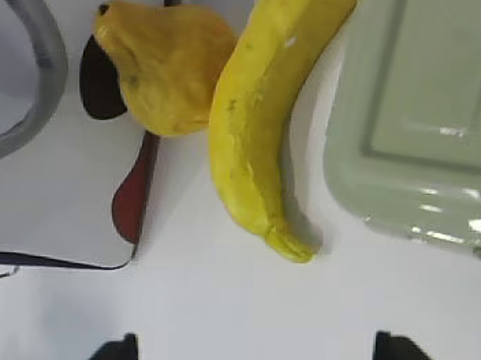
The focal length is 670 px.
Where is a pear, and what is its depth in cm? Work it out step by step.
Position in the image: (166, 64)
Edges: (159, 134), (167, 6)
Size in the image = √((167 − 159)² + (134 − 6)²) = 128 px
Actual size ≈ 7.0 cm
Depth = focal length × actual size / size in the image = 670 × 7.0 / 128 = 36.6 cm
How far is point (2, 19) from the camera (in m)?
0.373
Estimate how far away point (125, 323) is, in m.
0.447
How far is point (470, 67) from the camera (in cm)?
23.1
